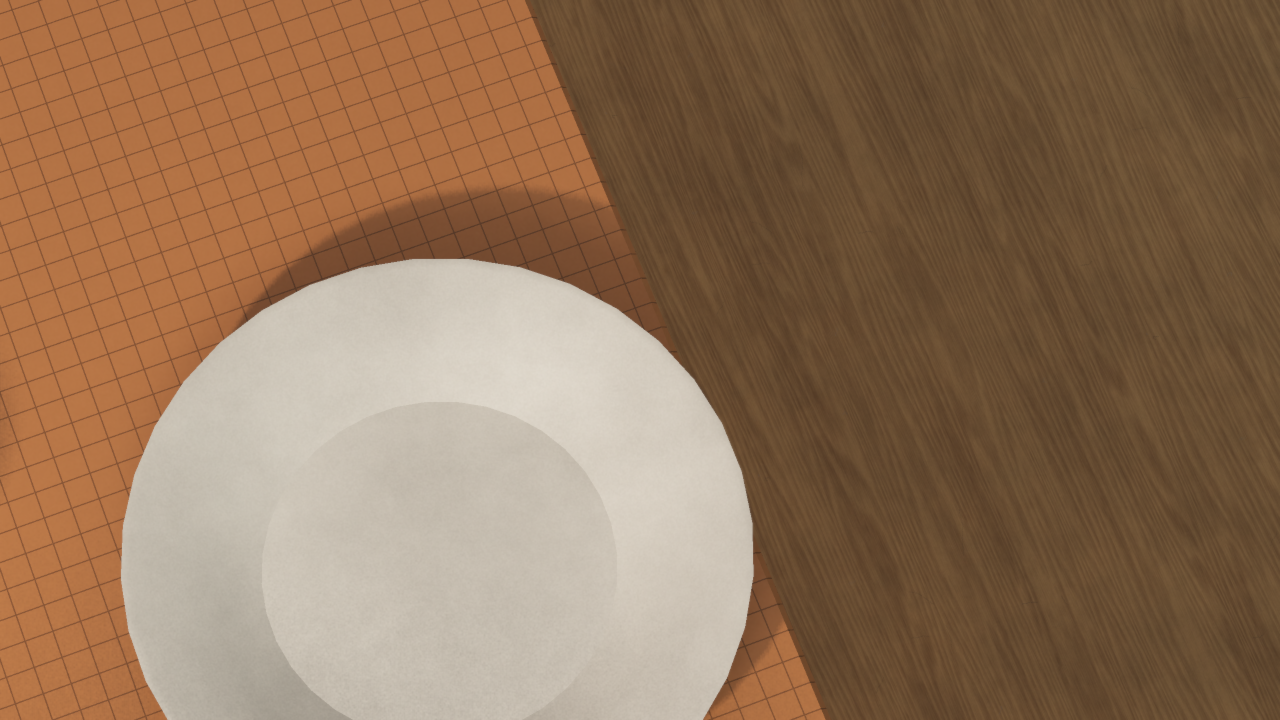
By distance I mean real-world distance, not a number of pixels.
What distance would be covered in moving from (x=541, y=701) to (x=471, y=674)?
0.95 inches

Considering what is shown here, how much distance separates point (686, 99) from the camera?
201.2 centimetres

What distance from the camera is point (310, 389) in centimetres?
127.7

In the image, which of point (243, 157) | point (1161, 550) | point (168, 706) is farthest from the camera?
point (1161, 550)

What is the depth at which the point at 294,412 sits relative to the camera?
1275mm

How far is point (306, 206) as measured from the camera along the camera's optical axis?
1311 mm

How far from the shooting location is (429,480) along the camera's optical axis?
4.177 feet

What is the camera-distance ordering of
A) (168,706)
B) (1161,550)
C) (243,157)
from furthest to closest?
1. (1161,550)
2. (243,157)
3. (168,706)

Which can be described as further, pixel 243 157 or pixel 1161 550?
pixel 1161 550

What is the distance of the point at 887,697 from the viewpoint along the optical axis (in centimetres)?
190.0

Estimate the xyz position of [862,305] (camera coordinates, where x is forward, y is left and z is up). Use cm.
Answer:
(197.3, -11.2, 2.7)

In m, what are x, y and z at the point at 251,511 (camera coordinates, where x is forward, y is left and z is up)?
(1.266, 0.125, -0.049)

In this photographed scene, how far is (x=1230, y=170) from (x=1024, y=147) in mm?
105

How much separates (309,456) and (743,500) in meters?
0.143

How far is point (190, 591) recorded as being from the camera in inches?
49.15

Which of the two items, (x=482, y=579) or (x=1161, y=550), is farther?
(x=1161, y=550)

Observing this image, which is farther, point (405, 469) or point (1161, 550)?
point (1161, 550)

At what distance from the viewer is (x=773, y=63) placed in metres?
2.020

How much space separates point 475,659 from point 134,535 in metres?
0.115

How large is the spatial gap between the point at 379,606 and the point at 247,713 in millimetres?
56

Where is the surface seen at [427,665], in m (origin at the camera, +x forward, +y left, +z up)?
(1.251, 0.068, -0.097)

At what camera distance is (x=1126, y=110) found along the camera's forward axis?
6.605ft

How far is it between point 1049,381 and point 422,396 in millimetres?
731
